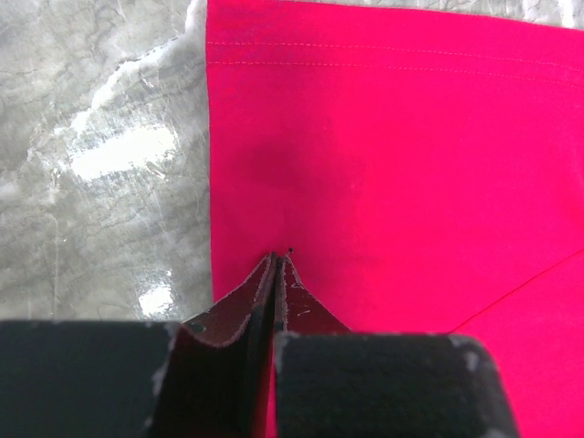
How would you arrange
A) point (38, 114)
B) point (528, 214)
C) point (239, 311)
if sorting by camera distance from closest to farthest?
point (239, 311) < point (38, 114) < point (528, 214)

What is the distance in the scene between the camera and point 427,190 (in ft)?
0.515

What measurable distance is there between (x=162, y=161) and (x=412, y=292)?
0.124 m

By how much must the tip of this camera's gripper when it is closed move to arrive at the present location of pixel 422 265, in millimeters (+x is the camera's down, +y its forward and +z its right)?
(3, 16, 67)

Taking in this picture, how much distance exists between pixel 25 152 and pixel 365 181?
12.7 centimetres

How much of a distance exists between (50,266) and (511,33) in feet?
0.684

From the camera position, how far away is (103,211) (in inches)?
5.24

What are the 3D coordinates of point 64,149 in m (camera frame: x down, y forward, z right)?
(-0.025, 0.125, -0.080)

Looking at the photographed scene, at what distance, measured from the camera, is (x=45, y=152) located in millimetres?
124

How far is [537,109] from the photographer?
159 mm

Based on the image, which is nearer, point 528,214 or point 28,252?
point 28,252

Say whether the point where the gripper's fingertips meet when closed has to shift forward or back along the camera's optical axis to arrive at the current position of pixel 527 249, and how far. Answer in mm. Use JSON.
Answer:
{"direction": "forward", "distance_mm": 25}

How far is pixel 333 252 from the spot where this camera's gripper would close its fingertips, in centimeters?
2.5

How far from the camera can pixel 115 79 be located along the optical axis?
0.123 metres

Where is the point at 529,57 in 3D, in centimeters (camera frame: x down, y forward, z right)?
(-7.1, 15.3, 10.4)

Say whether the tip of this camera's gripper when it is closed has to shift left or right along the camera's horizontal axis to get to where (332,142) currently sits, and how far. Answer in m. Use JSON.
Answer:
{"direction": "right", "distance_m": 0.023}

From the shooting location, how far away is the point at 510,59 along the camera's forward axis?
15.2 centimetres

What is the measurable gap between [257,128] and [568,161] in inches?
5.76

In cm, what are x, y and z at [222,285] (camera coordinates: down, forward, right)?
(2.7, 15.0, -2.9)

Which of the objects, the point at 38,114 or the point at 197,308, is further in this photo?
the point at 197,308

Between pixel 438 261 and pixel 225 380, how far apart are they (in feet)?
0.456

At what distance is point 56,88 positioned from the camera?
4.71 inches

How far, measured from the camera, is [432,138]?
0.152 m

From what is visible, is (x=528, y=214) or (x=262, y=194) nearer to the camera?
(x=262, y=194)

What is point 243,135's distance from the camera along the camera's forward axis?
13.7cm

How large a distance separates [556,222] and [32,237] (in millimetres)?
230

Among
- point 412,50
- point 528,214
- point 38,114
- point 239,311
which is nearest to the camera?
point 239,311
